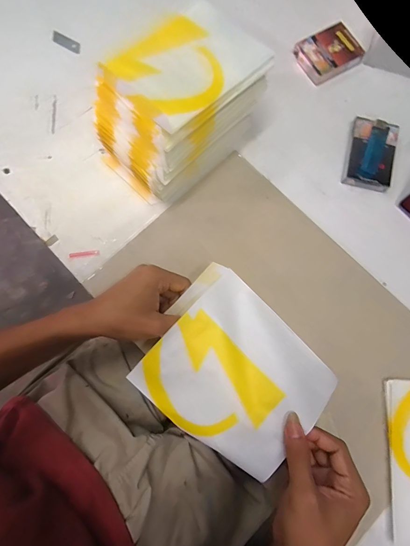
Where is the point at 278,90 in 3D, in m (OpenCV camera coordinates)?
(0.111, -0.276, 0.474)

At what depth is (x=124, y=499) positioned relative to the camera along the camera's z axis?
16.16 inches

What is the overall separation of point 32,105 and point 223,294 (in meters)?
0.409

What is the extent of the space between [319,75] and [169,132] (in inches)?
11.46

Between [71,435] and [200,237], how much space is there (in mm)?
321

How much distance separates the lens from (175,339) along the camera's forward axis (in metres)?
0.338

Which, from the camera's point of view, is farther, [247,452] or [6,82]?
[6,82]

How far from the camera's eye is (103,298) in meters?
0.334

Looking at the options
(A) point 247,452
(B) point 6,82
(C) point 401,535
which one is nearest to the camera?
(A) point 247,452

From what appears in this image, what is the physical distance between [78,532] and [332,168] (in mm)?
547

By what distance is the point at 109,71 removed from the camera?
1.125 feet

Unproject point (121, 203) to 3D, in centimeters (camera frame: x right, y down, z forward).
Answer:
(-11.7, -9.7, 43.7)

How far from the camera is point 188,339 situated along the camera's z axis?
1.099 ft

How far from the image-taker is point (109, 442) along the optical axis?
42.9cm

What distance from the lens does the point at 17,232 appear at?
1161 mm

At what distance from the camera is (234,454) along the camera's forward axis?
12.39 inches

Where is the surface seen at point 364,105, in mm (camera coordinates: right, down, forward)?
(240, -251, 472)

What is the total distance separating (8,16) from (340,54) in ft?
1.693

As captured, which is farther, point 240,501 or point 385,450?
point 240,501

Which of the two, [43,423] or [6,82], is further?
[6,82]

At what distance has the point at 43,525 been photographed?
0.975 feet

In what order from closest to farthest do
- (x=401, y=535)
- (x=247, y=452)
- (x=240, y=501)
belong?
(x=247, y=452) < (x=401, y=535) < (x=240, y=501)

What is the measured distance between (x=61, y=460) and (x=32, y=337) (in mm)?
184
